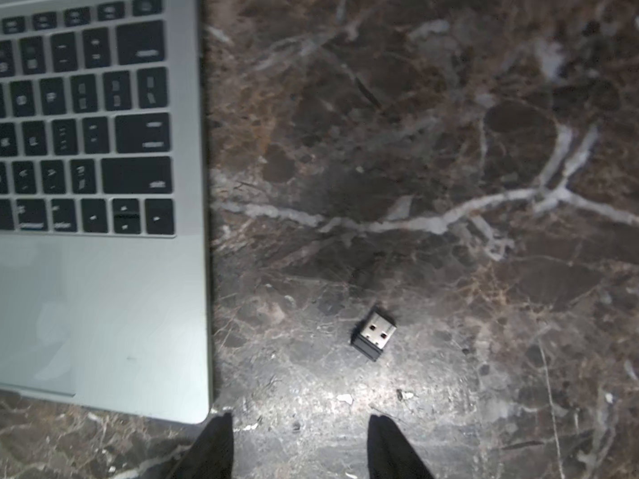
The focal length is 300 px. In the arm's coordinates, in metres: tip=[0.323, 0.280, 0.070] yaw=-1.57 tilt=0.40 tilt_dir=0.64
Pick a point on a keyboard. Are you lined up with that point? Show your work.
Keyboard: at (20, 119)
Going straight down, the gripper lands at: (326, 347)
Offset right in the image ≈ -0.164 m
Offset up in the image ≈ 0.108 m
Image right, in the arm's axes = (cos(yaw), sin(yaw)) = (cos(-1.57), sin(-1.57)) = (0.001, -1.000)
Image up, in the arm's axes = (-sin(yaw), cos(yaw)) = (1.000, 0.001)
Move = offset right × image right + offset up × image up = -0.164 × (0.001, -1.000) + 0.108 × (1.000, 0.001) = (0.108, 0.164) m
New position = tip + move = (0.323, 0.280) + (0.108, 0.164) = (0.431, 0.444) m
Length of the move = √(0.108² + 0.164²) = 0.196 m
Lined up (within 0.02 m)? 0.196 ≥ 0.02, so no
